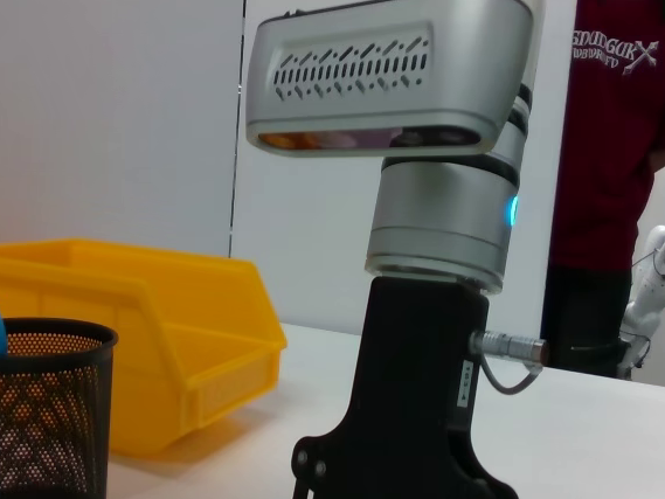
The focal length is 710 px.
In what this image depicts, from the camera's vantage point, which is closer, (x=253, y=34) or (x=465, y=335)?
(x=465, y=335)

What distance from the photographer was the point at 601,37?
4.304 ft

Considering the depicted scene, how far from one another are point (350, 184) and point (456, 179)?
62.1 cm

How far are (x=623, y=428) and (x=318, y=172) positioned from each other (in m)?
0.464

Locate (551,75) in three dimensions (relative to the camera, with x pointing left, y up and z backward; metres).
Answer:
(-0.246, 0.197, -0.815)

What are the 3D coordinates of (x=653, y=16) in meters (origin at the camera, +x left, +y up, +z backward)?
(-0.568, 0.412, -1.287)

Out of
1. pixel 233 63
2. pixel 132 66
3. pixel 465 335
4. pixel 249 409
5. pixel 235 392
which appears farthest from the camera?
pixel 233 63

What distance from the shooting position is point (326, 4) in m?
0.880

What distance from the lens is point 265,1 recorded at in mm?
902

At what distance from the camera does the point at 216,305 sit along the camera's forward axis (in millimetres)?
574

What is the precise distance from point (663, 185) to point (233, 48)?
1.931 metres

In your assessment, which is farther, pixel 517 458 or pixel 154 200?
pixel 154 200

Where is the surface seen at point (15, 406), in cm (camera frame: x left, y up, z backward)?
(14.2, -7.0, -31.9)

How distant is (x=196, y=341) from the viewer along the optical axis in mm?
575

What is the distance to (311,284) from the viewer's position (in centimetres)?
91.8

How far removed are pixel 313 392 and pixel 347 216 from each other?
1.009 ft

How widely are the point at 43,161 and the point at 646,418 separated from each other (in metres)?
0.583

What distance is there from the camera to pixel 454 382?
26.7cm

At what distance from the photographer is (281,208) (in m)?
0.922

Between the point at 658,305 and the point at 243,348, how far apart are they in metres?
1.585

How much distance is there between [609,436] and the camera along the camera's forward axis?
590mm

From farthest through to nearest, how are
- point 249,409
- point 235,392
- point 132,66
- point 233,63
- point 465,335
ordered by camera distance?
1. point 233,63
2. point 132,66
3. point 249,409
4. point 235,392
5. point 465,335

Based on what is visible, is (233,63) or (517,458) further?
(233,63)
